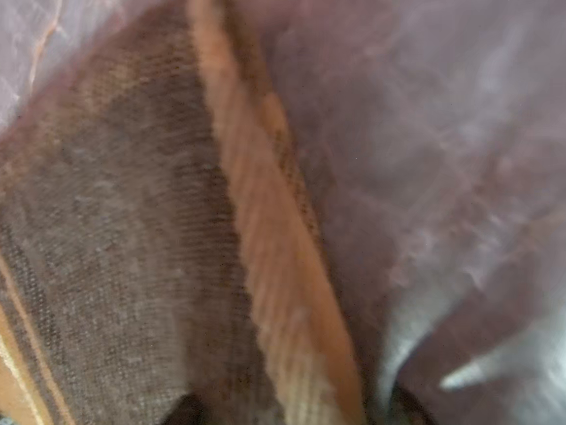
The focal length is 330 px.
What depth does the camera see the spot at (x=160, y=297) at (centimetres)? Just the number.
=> 9.4
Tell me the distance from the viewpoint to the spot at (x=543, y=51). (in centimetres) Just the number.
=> 6.2
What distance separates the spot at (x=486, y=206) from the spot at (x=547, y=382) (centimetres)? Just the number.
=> 4.1
